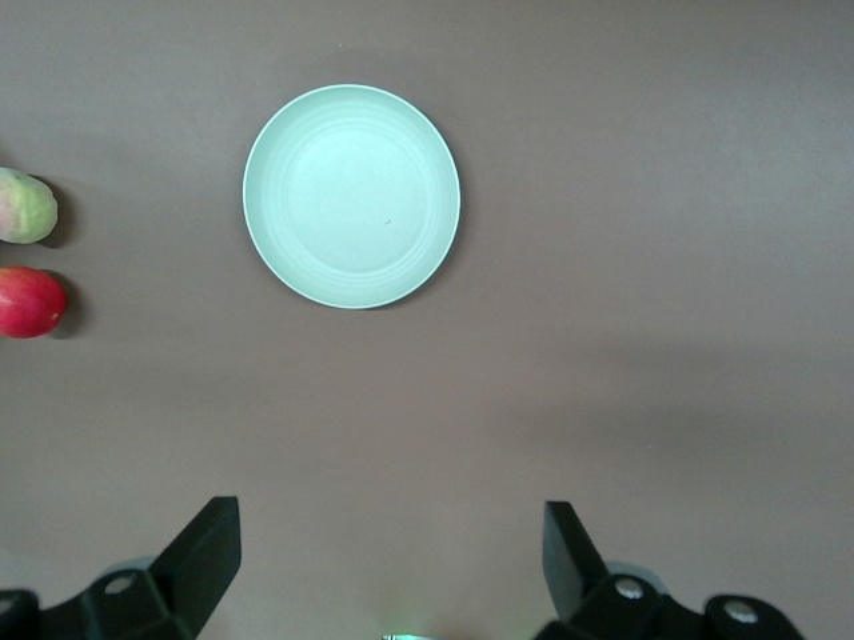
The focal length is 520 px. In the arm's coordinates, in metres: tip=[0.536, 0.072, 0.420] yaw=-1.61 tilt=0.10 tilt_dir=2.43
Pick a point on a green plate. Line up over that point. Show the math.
Green plate: pixel (351, 183)
Spot straight below the gripper: (440, 302)
Offset right in the picture ≈ -0.093 m
Offset up in the picture ≈ 0.130 m
Picture right, in the arm's axes = (cos(yaw), sin(yaw)) = (cos(-1.61), sin(-1.61)) = (-0.039, -0.999)
Picture up, in the arm's axes = (-sin(yaw), cos(yaw)) = (0.999, -0.039)
Move = offset right * picture right + offset up * picture up = -0.093 * (-0.039, -0.999) + 0.130 * (0.999, -0.039) = (0.133, 0.088) m
Goal = tip + move = (0.536, 0.072) + (0.133, 0.088) = (0.669, 0.160) m
Length of the move = sqrt(0.133^2 + 0.088^2) = 0.159 m
Already lined up (within 0.02 m)? 0.159 >= 0.02, so no
